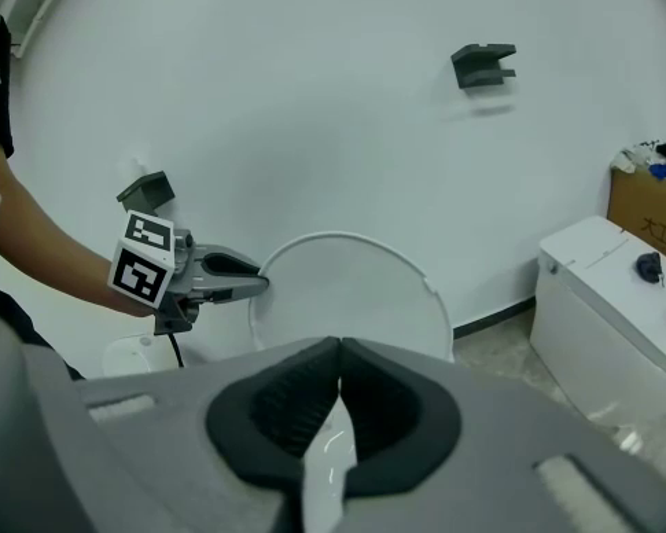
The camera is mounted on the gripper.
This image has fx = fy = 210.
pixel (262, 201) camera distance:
0.61 metres
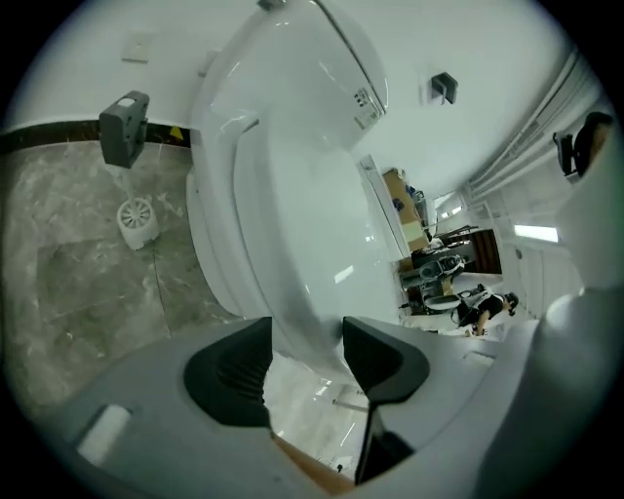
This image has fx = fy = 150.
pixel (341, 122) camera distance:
0.30 metres
